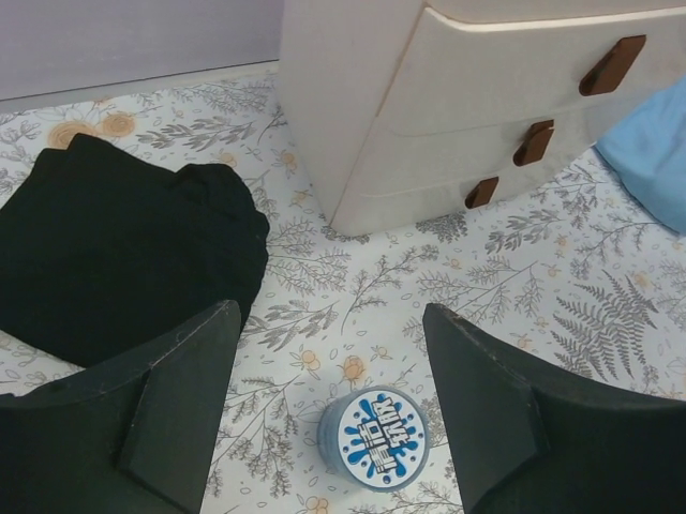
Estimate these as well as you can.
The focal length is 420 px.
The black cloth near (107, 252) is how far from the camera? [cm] Approx. 32.8cm
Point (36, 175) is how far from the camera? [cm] Approx. 34.4cm
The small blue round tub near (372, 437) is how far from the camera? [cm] Approx. 26.8cm
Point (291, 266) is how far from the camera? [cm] Approx. 37.4cm
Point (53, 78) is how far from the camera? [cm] Approx. 39.5cm
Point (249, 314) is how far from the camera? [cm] Approx. 34.0cm
